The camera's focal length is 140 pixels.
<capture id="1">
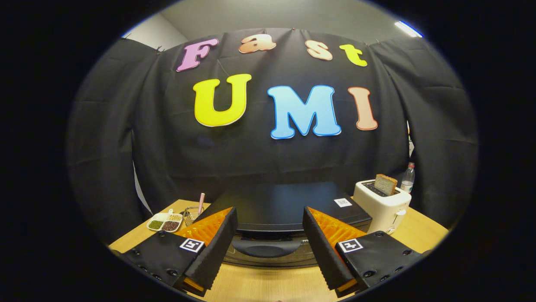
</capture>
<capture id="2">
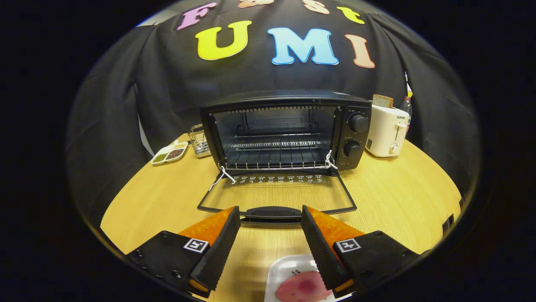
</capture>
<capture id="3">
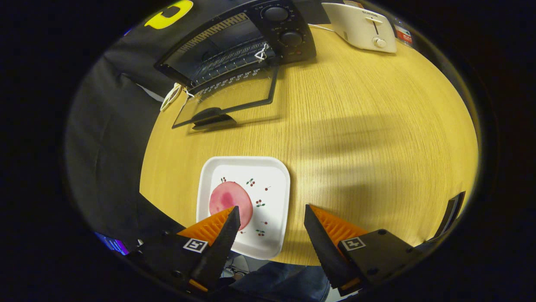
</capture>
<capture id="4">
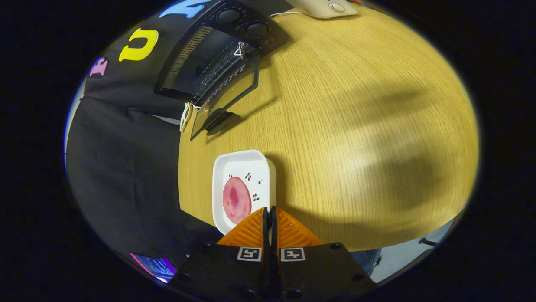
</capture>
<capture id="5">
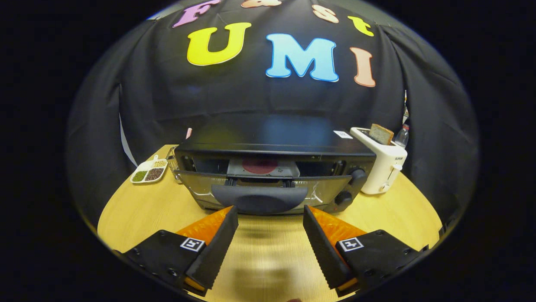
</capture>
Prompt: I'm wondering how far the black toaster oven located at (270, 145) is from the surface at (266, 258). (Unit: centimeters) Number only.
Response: 21.6

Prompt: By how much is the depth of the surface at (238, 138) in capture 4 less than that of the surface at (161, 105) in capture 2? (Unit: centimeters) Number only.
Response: 37.4

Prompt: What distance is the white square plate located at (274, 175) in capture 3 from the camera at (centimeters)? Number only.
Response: 17.1

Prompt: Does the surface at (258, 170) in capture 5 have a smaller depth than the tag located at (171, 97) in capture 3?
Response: yes

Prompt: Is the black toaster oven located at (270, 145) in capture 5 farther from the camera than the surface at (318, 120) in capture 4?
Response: yes

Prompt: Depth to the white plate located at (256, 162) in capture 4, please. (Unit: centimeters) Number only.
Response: 18.4

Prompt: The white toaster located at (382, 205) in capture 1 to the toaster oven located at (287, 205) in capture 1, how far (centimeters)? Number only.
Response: 24.2

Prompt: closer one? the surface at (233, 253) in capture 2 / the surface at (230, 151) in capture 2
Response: surface at (233, 253) in capture 2

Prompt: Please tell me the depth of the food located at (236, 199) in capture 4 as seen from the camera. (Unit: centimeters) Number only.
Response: 19.5

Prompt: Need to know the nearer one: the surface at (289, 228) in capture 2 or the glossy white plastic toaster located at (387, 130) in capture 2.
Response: surface at (289, 228) in capture 2

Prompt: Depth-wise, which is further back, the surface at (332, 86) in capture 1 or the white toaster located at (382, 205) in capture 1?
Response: surface at (332, 86) in capture 1

